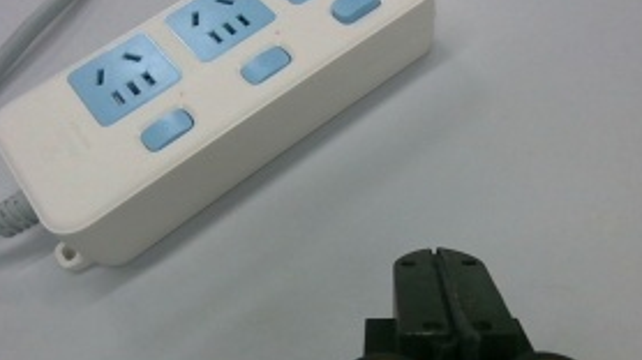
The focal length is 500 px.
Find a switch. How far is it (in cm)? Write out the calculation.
Position in the image: (165, 128)
Opposite edges: (144, 145), (187, 114)
Size in the image = √((187 - 144)² + (145 - 114)²) = 53 px
Actual size ≈ 1.8 cm
Distance = focal length × actual size / size in the image = 500 × 1.8 / 53 = 17.0 cm
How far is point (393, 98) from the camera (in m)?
0.210
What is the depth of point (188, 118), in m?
0.175
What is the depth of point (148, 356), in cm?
17.0
